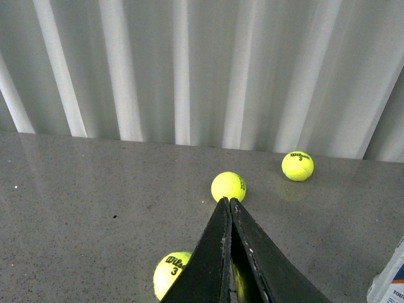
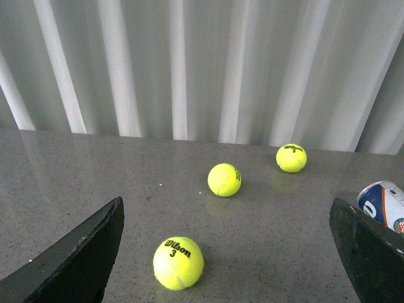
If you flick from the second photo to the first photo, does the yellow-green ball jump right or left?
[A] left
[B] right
B

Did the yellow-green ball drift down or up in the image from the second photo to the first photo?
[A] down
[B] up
B

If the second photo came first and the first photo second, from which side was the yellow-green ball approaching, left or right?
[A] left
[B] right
A

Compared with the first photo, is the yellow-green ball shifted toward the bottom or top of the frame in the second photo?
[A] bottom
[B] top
A

